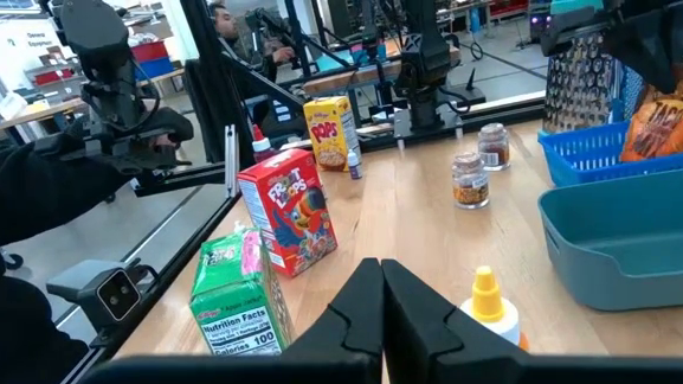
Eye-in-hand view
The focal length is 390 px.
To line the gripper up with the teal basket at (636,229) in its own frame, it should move 24.4 cm right and 7.7 cm down.
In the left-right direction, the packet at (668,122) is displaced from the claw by 29.8 cm right.
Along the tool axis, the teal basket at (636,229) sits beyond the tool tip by 21.4 cm.
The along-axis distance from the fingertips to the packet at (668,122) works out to 27.8 cm.
